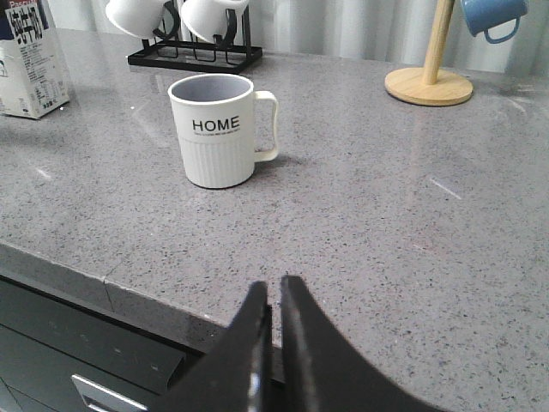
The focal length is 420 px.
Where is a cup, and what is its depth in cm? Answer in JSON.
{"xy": [212, 105], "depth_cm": 35.2}
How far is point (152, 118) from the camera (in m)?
0.581
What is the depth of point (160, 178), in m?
0.442
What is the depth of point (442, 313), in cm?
28.1
